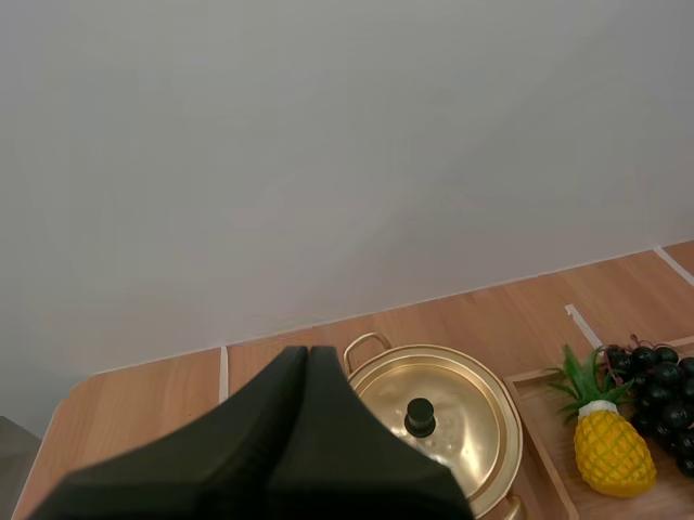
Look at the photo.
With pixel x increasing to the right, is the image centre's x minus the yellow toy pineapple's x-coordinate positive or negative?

negative

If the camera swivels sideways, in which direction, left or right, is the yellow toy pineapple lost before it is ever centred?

left

